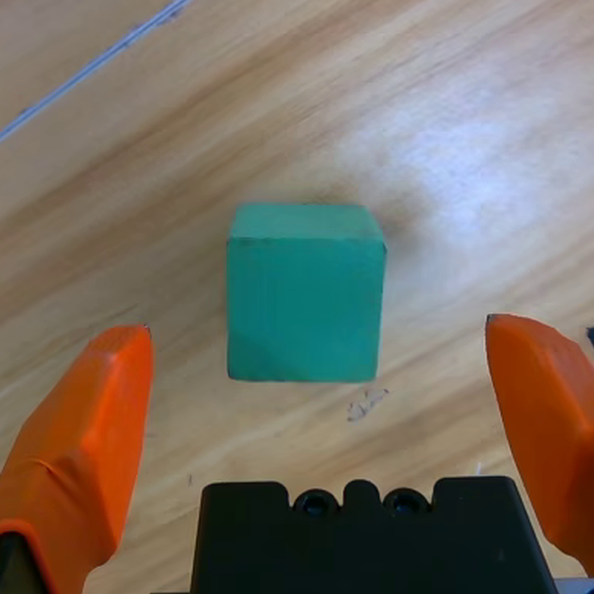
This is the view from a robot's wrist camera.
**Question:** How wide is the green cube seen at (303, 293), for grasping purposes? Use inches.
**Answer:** 1.6 inches.

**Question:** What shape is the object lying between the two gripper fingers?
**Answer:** It is shaped like a cube.

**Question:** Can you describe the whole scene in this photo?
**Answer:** A green block rests on a light wood-grain surface, with an orange gripper finger on either side of it. A black part with a notched edge shows at the bottom, and a thin bluish line crosses the upper left corner. Light reflects off the surface at the upper right.

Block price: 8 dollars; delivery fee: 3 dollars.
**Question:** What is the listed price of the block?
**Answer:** 8 dollars

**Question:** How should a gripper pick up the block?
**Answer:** Squeeze it gently by opposite sides.

